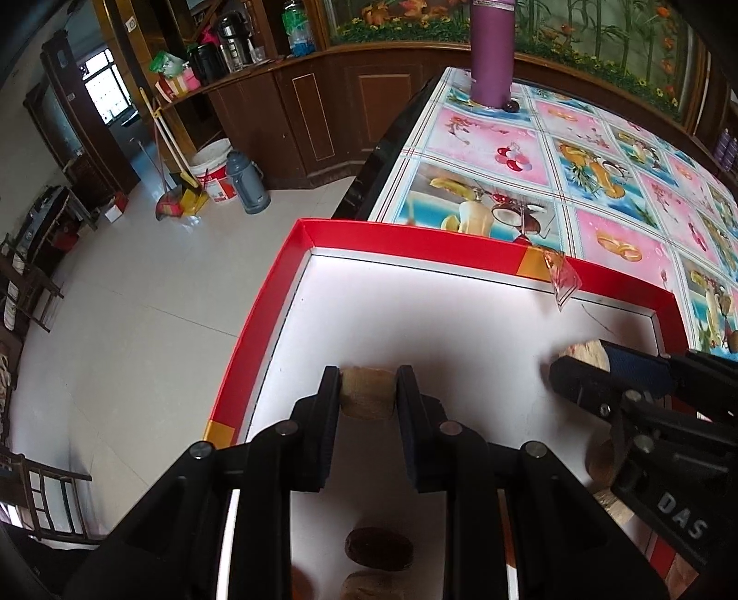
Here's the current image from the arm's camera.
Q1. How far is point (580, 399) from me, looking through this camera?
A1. around 8.6 centimeters

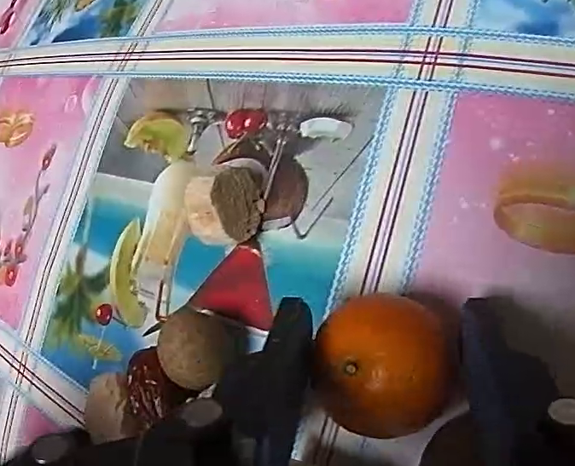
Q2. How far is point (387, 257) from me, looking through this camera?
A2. around 13.8 centimeters

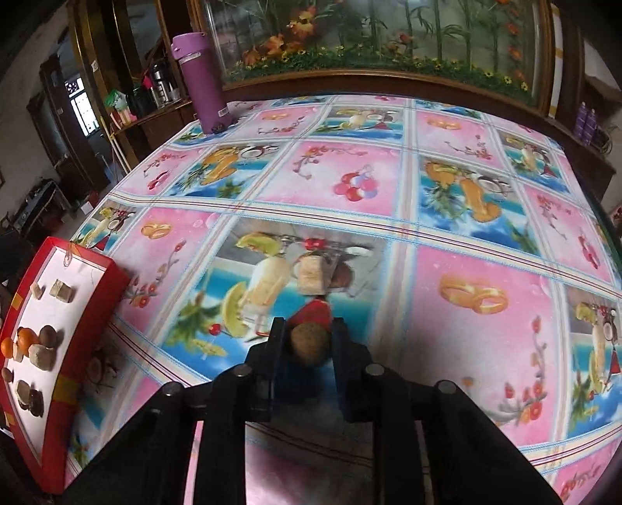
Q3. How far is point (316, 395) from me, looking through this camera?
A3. around 10.6 centimeters

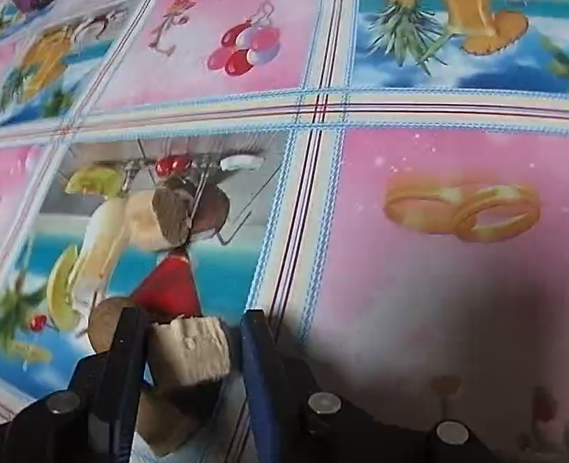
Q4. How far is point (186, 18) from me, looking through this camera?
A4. around 23.7 centimeters

